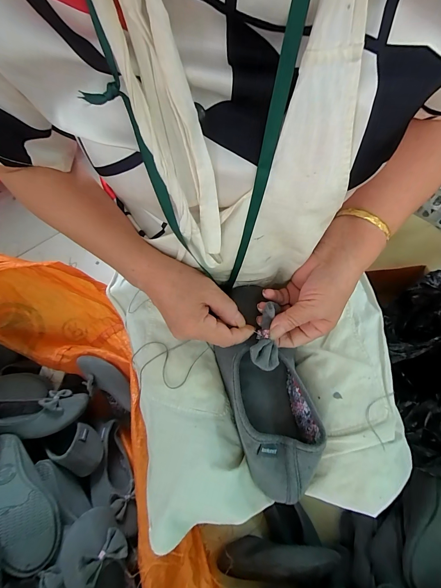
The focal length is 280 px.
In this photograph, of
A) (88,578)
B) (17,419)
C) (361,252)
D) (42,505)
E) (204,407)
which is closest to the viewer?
(361,252)

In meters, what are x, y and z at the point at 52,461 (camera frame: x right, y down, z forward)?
(-0.346, 0.344, 0.583)

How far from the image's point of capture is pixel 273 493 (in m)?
0.304

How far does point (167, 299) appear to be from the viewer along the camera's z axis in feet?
0.962

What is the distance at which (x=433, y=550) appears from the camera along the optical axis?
510 mm

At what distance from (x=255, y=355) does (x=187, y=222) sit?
0.161 m

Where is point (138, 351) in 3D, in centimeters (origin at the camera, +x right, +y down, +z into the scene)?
(-11.0, 7.7, 38.1)

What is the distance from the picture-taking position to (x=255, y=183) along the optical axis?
0.698ft

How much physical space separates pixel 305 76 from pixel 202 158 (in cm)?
7.3

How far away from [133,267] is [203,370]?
0.146 m

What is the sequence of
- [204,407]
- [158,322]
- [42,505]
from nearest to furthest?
[204,407] → [158,322] → [42,505]

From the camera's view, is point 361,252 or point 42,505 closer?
point 361,252

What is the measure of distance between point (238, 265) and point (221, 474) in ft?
0.738

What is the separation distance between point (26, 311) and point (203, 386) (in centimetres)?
62.3

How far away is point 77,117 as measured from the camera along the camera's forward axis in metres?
0.194

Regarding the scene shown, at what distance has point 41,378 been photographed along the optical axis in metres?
0.731

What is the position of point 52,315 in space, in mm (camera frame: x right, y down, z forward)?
(-446, 56, 751)

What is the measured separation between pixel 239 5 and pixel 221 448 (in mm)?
358

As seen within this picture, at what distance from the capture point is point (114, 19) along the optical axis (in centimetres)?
13.2

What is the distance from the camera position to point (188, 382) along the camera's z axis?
0.334m

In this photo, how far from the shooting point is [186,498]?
29.8 centimetres

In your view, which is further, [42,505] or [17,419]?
[17,419]

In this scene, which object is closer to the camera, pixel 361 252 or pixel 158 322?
pixel 361 252
